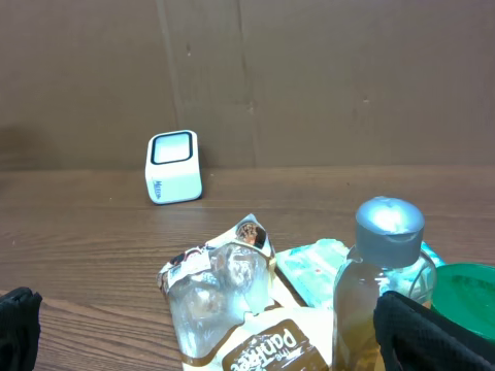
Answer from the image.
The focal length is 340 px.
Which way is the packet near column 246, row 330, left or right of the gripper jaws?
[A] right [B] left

A

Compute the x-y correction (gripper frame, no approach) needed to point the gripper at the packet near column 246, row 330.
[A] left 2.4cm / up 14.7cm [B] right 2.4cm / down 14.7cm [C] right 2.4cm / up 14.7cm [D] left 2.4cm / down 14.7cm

B

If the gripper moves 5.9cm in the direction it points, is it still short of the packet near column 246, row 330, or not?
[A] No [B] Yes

B

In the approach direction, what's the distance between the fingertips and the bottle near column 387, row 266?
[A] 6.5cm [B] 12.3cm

A

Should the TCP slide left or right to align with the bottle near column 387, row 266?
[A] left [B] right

B

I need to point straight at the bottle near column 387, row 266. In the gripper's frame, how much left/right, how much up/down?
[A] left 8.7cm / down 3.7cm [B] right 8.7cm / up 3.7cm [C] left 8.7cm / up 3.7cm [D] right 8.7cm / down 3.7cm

D

